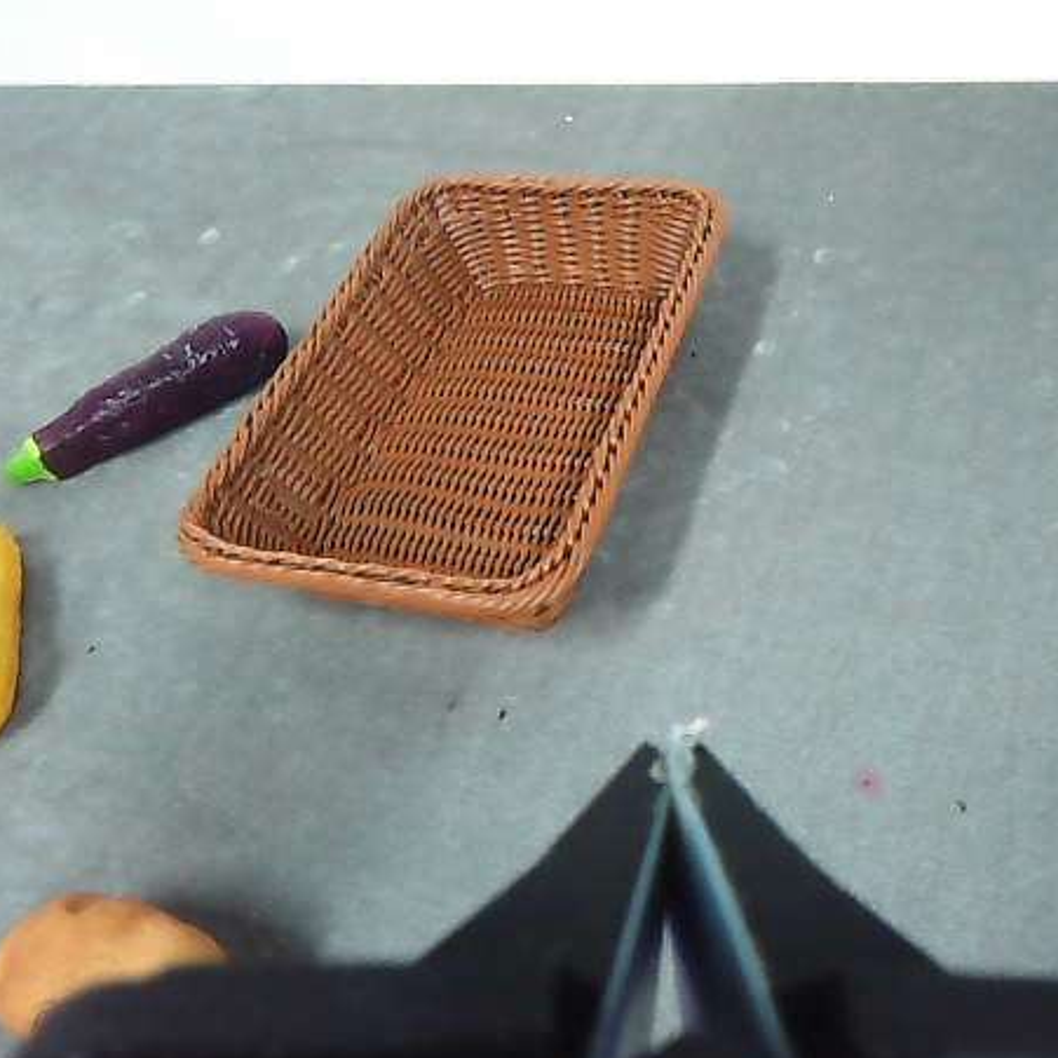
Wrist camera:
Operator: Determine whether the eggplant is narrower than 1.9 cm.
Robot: No
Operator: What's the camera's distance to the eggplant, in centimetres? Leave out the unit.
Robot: 58.1
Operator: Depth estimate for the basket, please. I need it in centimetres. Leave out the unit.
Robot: 57.3
